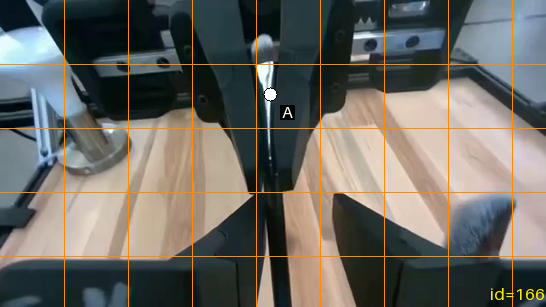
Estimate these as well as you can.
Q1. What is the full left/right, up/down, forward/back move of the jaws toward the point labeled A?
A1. The point labeled A is 1.2 centimeters left, 4.0 centimeters up and 0.8 centimeters forward.

